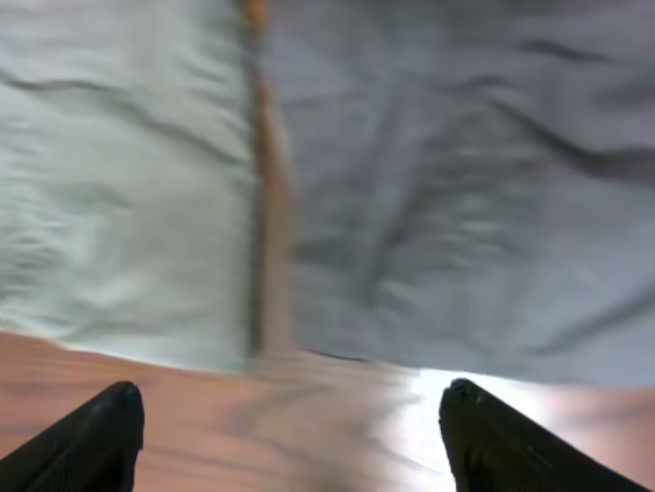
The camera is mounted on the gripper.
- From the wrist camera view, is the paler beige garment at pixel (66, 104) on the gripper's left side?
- Yes.
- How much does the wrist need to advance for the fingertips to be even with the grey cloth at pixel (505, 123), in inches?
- ~6.9 in.
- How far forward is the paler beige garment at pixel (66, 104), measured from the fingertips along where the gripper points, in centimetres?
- ~22.0 cm.
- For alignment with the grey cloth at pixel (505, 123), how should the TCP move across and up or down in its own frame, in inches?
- Right 4.6 in; up 1.0 in.
